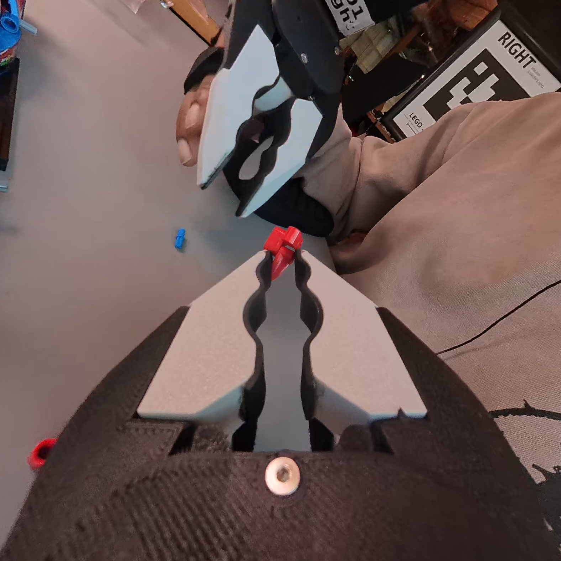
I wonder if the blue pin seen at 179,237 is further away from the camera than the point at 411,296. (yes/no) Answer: No
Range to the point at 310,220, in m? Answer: About 0.357 metres from the camera.
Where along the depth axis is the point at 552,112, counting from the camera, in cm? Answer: About 28.9 centimetres from the camera.
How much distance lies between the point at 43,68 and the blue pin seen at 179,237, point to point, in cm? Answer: That's roughly 15.3 centimetres.
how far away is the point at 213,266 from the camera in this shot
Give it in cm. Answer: Looks like 21.6 centimetres.
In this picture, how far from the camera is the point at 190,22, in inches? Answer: Estimated at 19.1 inches.
